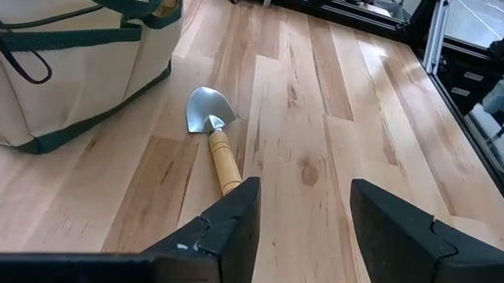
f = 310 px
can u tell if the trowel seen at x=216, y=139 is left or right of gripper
Easy: left.
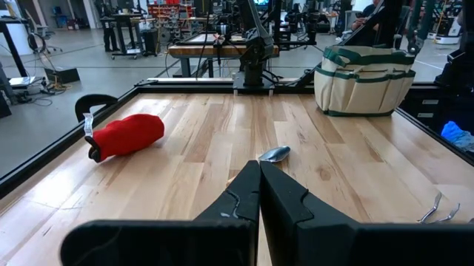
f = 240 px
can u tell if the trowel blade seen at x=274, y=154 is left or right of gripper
Easy: right.
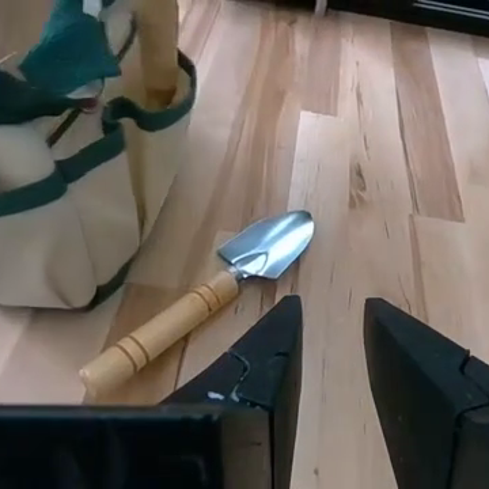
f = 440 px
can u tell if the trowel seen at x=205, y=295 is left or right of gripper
Easy: left.
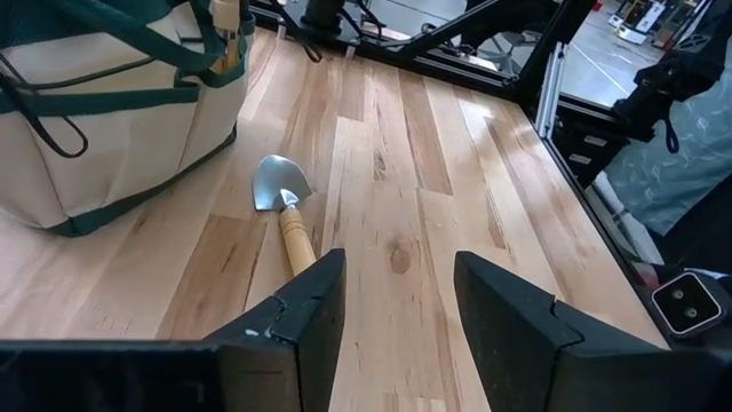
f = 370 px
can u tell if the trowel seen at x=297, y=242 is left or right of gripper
Easy: left.
